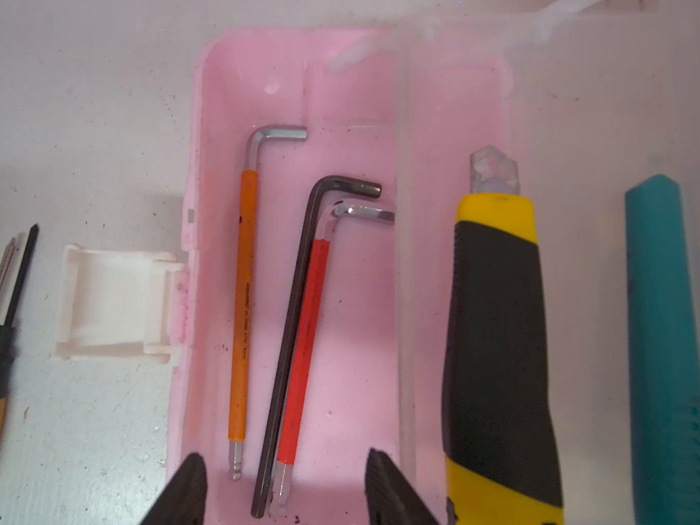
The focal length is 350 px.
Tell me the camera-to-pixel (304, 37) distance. approximately 17.6 centimeters
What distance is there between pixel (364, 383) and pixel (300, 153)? approximately 14.8 centimeters
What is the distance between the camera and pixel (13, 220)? approximately 19.9 centimeters
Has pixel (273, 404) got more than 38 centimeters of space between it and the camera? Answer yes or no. no
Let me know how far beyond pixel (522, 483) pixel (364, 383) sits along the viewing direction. approximately 8.8 centimeters
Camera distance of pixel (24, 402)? approximately 18.3 centimeters
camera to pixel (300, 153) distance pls approximately 23.7 centimeters
